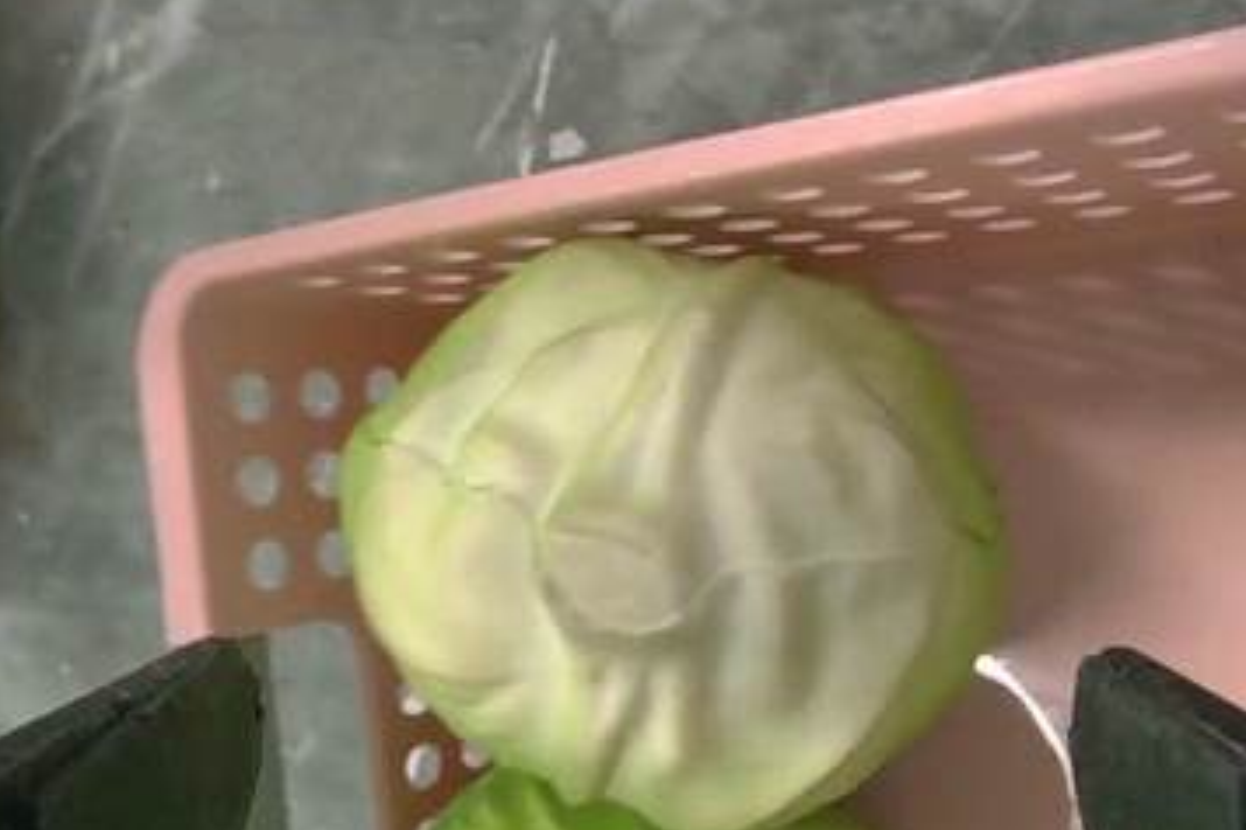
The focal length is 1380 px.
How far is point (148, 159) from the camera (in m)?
0.345
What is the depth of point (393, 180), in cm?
30.6
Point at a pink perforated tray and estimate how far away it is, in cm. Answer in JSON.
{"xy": [1191, 253], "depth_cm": 22.2}
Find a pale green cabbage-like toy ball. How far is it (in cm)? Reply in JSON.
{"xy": [670, 516], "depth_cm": 16.6}
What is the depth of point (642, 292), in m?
0.177
